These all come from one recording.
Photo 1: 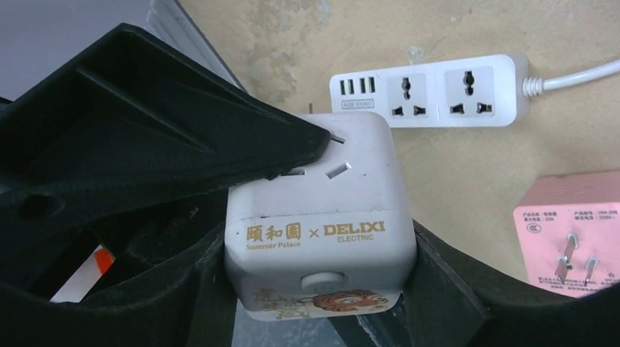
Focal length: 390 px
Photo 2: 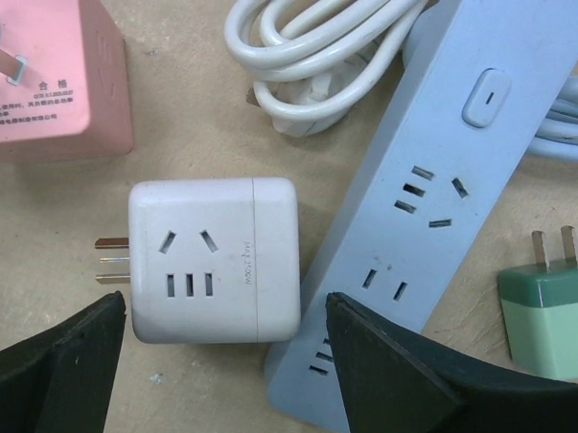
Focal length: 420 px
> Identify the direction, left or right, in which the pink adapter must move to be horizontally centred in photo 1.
Left
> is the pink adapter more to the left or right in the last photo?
Left
